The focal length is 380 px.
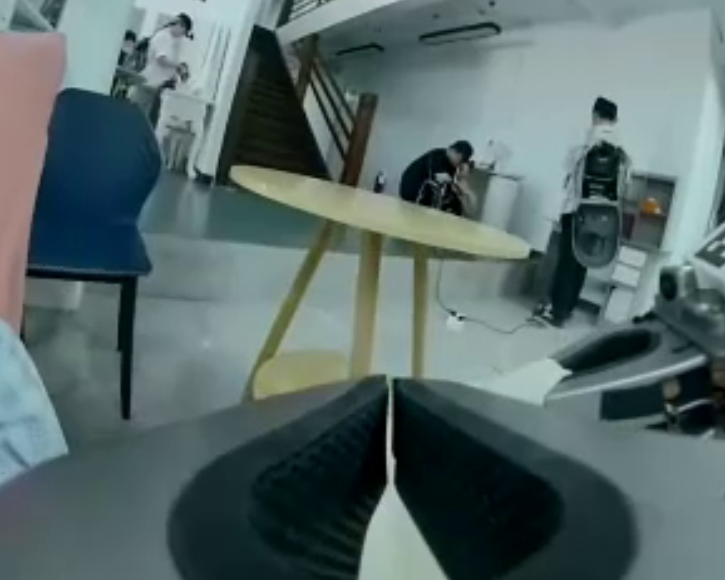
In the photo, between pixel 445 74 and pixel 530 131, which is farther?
pixel 445 74

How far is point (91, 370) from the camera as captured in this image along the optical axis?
1081mm

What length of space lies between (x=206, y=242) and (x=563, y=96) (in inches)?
135.22

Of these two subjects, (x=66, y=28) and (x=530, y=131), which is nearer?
(x=66, y=28)

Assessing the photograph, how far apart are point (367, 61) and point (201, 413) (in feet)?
19.744

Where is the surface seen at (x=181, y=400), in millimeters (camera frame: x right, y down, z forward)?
(-538, 349, 1118)

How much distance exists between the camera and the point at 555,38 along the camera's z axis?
302.3 cm

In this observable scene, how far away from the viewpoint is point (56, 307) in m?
1.302

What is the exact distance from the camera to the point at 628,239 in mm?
2724

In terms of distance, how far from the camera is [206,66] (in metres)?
3.575

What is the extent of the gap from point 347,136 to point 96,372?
3783 millimetres

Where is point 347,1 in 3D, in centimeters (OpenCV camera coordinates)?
(-24.4, -368.5, 395.2)

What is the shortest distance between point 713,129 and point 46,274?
4.627 m

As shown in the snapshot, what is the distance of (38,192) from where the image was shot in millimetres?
900

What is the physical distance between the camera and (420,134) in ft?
15.156

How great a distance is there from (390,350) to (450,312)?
791mm

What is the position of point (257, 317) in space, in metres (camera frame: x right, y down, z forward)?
(-0.490, 0.138, 1.784)

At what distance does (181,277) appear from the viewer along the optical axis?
1680 millimetres

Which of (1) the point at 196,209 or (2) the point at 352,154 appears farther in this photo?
(2) the point at 352,154

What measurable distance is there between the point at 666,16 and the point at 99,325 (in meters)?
4.483

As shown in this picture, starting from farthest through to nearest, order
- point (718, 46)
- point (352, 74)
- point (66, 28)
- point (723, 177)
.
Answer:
point (352, 74)
point (723, 177)
point (718, 46)
point (66, 28)

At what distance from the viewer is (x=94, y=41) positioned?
971mm

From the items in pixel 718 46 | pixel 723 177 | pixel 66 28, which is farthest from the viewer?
pixel 723 177
